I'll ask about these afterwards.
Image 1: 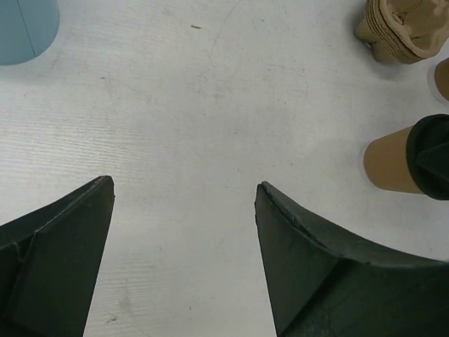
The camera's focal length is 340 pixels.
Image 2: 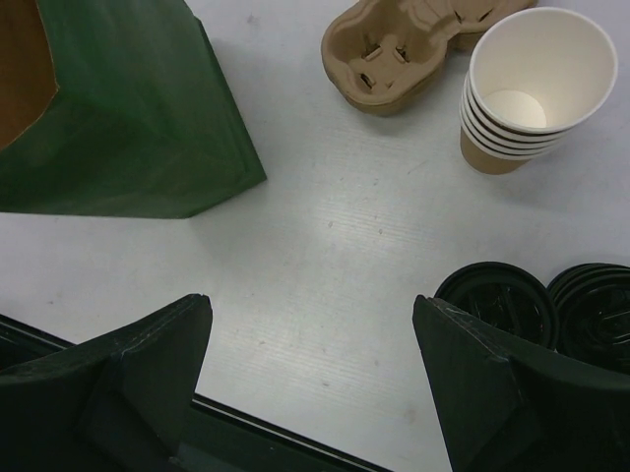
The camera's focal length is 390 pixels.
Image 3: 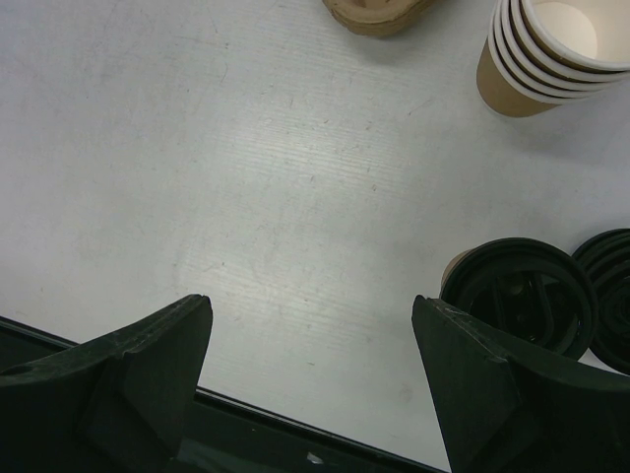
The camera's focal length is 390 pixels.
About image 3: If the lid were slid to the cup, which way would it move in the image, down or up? up
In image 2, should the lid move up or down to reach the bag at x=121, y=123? up
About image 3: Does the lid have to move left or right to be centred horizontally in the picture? left
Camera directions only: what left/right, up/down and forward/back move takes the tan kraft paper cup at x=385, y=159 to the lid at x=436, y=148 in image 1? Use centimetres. 1.2 right; 1.2 up; 6.5 back
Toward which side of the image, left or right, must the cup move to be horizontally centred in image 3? left
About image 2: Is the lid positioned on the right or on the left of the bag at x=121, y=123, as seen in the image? right
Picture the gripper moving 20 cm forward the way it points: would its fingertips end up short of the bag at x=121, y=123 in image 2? Nope.
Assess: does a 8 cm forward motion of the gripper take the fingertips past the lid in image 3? Yep.
